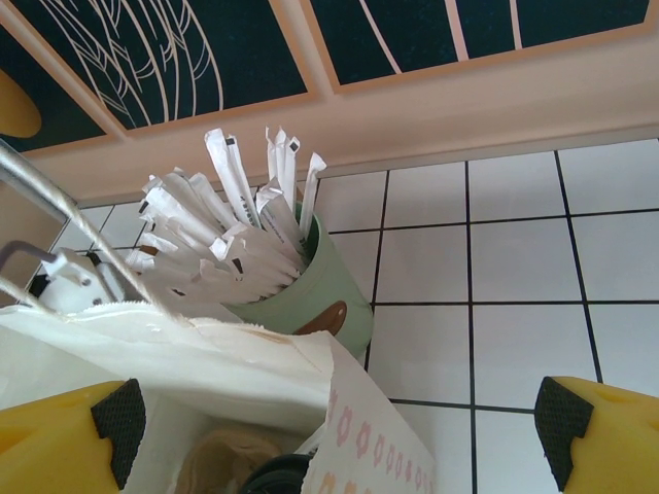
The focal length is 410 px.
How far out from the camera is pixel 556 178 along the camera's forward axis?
0.452 metres

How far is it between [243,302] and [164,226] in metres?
0.082

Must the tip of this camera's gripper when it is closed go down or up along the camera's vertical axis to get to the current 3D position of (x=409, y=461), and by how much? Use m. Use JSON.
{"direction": "down", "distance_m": 0.095}

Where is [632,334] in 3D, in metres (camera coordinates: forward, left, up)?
(0.341, -0.257, -0.071)

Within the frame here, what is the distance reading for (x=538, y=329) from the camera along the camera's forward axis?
1.212 ft

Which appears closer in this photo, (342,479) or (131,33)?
(342,479)

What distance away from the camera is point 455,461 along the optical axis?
0.333 metres

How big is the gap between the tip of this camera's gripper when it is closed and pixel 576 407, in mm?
48

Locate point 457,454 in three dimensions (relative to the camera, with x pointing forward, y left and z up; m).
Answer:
(0.335, -0.107, -0.169)

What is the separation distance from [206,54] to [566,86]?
1.375ft

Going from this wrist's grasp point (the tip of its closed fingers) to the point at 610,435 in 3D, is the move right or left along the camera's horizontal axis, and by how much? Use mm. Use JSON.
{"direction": "right", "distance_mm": 46}

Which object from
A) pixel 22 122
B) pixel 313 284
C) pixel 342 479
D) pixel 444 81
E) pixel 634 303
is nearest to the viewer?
pixel 342 479

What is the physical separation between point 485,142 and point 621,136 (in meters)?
0.146

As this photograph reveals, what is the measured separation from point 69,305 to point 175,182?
140 millimetres

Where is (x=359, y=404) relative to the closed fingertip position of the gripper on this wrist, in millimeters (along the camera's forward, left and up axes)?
(72, -10, -28)

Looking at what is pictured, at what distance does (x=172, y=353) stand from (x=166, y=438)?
5.89 inches

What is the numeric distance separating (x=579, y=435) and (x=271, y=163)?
10.54 inches

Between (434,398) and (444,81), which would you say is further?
(444,81)

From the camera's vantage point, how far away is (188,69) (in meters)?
0.512

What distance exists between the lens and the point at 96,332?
0.208 m

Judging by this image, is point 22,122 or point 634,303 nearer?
point 634,303

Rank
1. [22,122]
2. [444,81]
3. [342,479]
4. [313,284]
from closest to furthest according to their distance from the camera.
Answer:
[342,479]
[313,284]
[444,81]
[22,122]

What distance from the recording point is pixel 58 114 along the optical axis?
61.9cm

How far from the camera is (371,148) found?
56.8 centimetres

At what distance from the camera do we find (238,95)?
1.752 feet

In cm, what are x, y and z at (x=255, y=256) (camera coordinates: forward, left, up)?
(25.1, 4.5, -0.3)

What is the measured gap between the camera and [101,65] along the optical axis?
529 mm
